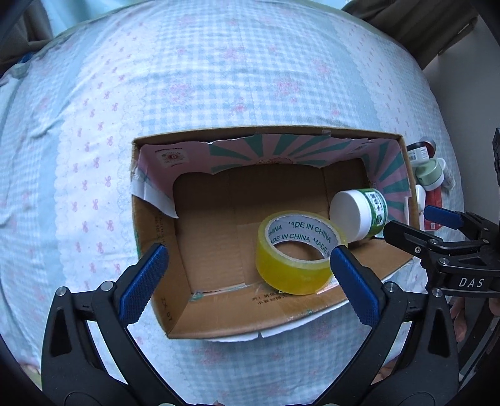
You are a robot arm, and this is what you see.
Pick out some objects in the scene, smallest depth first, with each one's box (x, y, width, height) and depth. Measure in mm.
yellow tape roll: [256, 211, 91, 84]; 156 mm
white and green jar: [329, 188, 59, 55]; 191 mm
cardboard box: [132, 126, 280, 213]; 211 mm

